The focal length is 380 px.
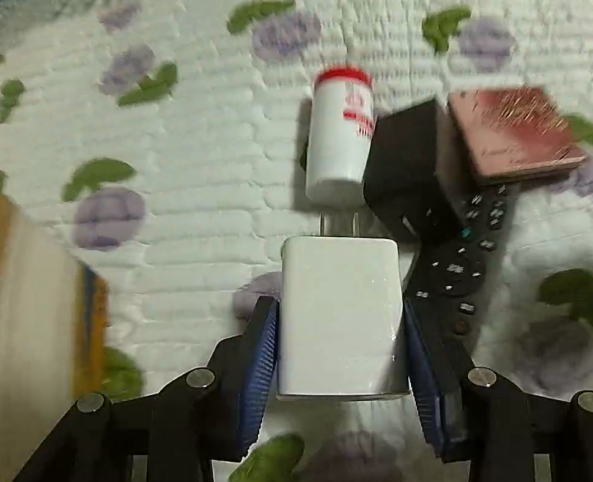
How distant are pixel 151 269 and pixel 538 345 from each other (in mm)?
191

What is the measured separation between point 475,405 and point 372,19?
0.788ft

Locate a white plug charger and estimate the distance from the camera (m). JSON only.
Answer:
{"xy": [338, 314], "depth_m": 0.107}

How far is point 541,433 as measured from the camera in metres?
0.059

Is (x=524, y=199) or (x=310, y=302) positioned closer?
(x=310, y=302)

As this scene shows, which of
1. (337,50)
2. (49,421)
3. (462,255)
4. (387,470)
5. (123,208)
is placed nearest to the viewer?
(49,421)

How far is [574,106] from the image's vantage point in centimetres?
18.4

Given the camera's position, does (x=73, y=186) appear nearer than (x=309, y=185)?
No

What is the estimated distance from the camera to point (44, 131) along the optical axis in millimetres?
227

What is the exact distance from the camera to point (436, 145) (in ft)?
0.497

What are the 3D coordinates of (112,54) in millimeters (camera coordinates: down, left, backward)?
(-140, 148, -242)

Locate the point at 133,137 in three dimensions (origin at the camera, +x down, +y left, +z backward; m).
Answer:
(-0.062, 0.104, -0.215)

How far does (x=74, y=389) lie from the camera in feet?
0.413

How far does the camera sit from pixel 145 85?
22.9 cm

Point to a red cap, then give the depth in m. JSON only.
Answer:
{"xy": [343, 74], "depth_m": 0.192}

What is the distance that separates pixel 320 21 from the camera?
22.4 centimetres

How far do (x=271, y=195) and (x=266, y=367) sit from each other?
0.383 feet

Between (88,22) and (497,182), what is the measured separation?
34.3 centimetres

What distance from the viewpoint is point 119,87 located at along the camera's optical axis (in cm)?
23.1
